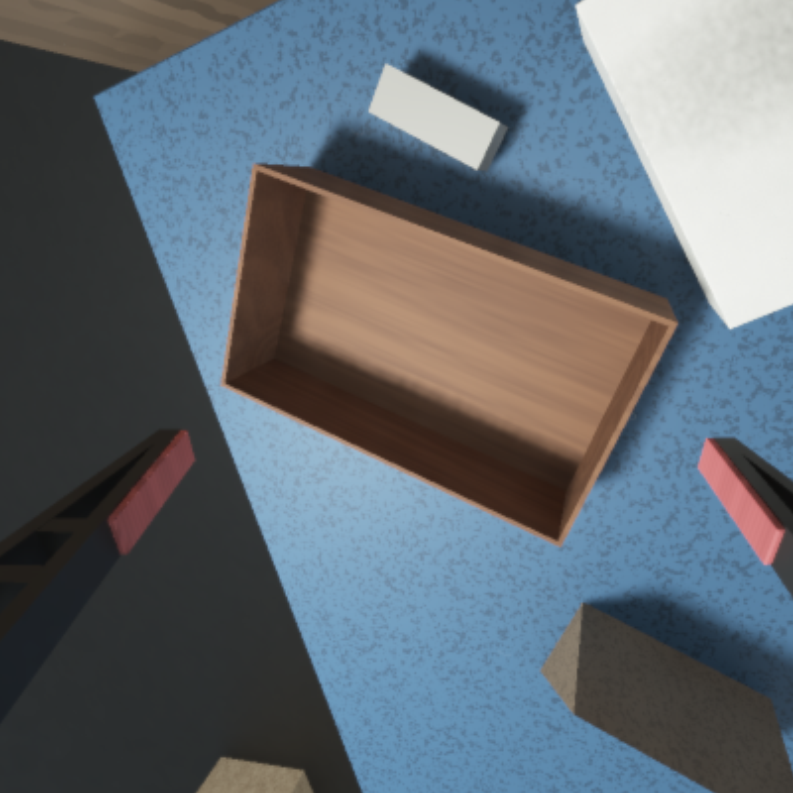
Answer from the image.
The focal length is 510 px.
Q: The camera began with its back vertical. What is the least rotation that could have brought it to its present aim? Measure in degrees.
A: 58 deg
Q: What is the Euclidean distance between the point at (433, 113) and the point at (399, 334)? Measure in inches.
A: 5.2 inches
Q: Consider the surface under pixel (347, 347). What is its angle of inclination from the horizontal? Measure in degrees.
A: 0 deg
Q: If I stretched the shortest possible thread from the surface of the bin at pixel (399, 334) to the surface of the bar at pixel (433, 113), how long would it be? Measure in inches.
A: 1.2 inches
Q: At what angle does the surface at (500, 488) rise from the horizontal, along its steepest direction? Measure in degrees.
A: 90 deg
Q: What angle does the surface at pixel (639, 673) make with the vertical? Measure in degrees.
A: 0 deg
